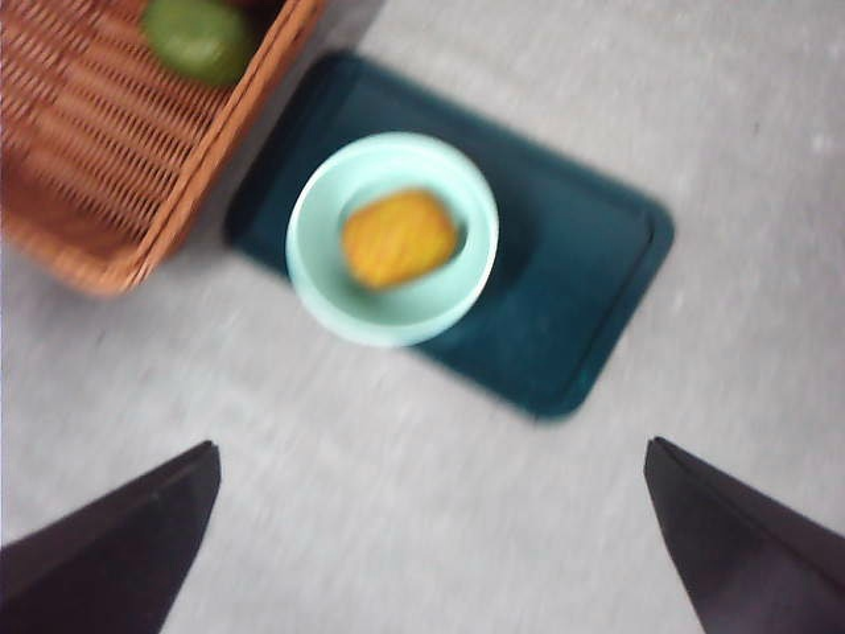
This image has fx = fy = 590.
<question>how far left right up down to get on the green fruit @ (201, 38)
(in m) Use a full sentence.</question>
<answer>In the wrist camera view, aligning the jaws with the green fruit @ (201, 38) takes a move of 0.141 metres to the left and 0.097 metres up.</answer>
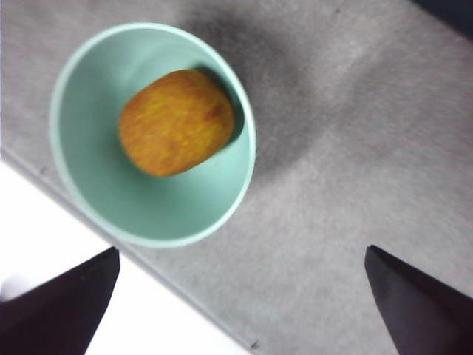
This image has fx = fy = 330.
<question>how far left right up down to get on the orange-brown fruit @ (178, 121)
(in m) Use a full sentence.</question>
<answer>In the wrist camera view, aligning the jaws with the orange-brown fruit @ (178, 121) takes a move of 0.036 metres to the left and 0.034 metres up.</answer>
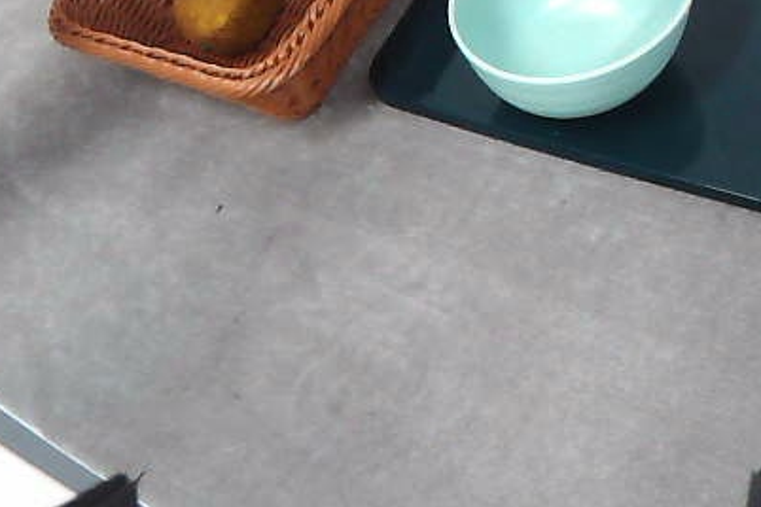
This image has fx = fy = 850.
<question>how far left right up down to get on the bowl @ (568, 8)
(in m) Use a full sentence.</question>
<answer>In the wrist camera view, aligning the jaws with the bowl @ (568, 8) takes a move of 0.069 metres to the right and 0.049 metres up.</answer>
